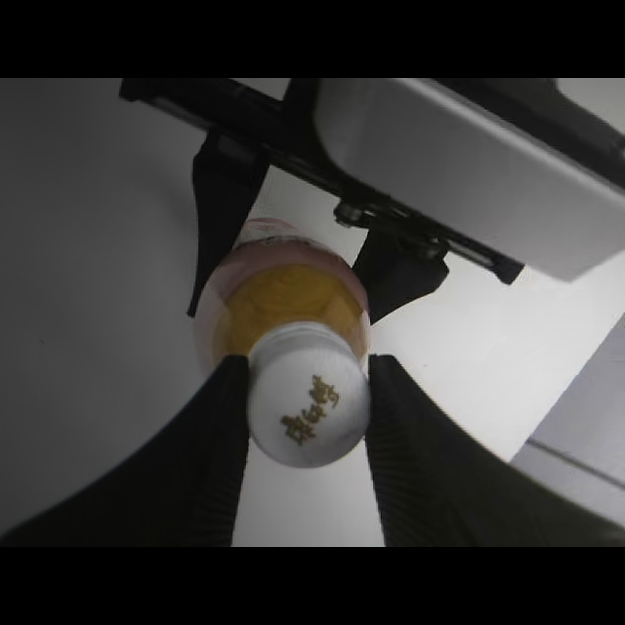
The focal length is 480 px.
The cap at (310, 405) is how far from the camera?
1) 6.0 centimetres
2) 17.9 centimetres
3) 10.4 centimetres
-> 3)
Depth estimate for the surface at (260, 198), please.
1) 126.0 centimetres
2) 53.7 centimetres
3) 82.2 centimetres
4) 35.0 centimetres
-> 4)
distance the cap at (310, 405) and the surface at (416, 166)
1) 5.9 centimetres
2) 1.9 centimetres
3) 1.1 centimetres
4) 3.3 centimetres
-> 1)
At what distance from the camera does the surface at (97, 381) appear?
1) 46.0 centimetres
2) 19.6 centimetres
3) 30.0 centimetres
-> 3)
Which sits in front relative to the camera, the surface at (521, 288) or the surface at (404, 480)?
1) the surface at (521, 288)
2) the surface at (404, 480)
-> 2)
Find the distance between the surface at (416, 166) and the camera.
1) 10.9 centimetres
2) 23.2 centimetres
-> 1)
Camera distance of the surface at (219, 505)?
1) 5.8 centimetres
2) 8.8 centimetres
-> 2)
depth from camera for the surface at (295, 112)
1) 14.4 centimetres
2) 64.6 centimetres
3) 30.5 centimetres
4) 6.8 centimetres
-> 1)
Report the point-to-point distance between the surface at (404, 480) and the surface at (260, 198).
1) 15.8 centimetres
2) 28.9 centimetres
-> 2)
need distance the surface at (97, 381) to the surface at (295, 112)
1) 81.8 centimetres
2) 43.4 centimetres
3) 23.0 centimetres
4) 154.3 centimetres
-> 3)
